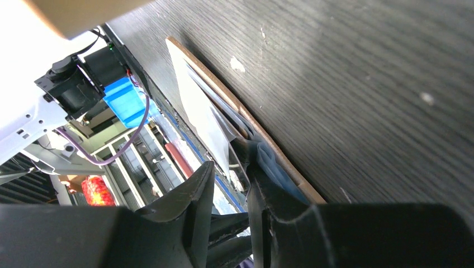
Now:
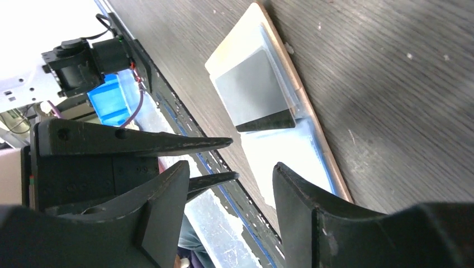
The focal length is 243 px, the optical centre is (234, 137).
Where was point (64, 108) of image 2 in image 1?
[94, 114]
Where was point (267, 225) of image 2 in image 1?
hidden
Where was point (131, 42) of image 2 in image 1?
[121, 48]
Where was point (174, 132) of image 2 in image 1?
[181, 137]
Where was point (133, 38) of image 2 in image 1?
[122, 43]
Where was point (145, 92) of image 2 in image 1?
[149, 97]
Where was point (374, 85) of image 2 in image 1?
[364, 138]
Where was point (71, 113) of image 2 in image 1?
[101, 117]
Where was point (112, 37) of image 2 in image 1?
[104, 44]
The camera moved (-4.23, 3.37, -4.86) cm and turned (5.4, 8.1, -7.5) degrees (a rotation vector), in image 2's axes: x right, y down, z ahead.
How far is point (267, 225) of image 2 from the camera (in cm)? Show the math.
Match in image 1: hidden, so can't triangulate
Depth by eye ≈ 28.5 cm
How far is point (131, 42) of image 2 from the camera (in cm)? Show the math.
Match in image 1: (121, 48)
Lens distortion: small
With the camera's turn undone = (121, 48) rotated by (-5.4, -8.1, 7.5) degrees = (93, 51)
Disparity in x = 93 - 131 = -38 px
Pixels from centre = 93 - 234 = -141 px
Depth = (focal length · move right - pixels from centre · move ahead) / disparity = (243 · (-4.23) - (-141) · (-4.86)) / (-38) = (-1027.89 - 685.26) / (-38) = -1713.15 / (-38) = 45.1 cm
